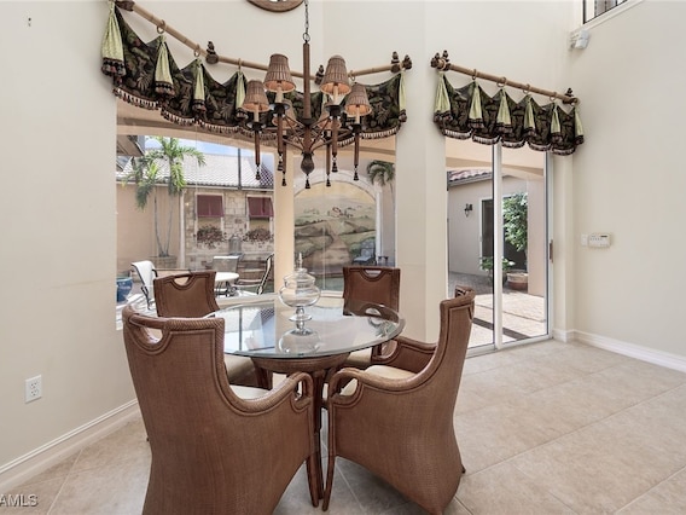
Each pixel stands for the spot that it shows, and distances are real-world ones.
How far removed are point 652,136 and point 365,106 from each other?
3.16 m

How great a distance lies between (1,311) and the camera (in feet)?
5.53

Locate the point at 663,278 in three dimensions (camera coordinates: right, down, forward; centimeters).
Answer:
(305, 20, 324)

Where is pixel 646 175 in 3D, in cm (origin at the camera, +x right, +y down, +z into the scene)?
(296, -79, 332)

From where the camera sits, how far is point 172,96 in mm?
2341

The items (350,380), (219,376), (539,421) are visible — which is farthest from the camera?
(539,421)

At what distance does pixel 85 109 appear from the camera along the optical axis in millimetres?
2048

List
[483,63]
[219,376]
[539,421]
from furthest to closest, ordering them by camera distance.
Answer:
[483,63] → [539,421] → [219,376]

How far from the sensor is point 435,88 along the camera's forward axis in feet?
10.4

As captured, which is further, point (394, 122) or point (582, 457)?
point (394, 122)

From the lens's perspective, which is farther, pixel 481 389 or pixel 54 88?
pixel 481 389

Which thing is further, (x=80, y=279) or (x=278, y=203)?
(x=278, y=203)

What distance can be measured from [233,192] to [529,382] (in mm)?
3188

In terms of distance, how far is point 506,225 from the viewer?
3.91 m

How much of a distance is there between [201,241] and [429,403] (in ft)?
8.30

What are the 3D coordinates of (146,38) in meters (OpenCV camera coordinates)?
(-1.40, -1.56, 2.40)

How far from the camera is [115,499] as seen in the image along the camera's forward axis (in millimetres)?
1600

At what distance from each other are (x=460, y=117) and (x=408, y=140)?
1.70 feet

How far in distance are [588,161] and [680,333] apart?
1.94 m

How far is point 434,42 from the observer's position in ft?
10.4

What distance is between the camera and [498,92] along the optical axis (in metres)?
3.42

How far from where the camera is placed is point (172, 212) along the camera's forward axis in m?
2.90

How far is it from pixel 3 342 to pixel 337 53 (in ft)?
11.3
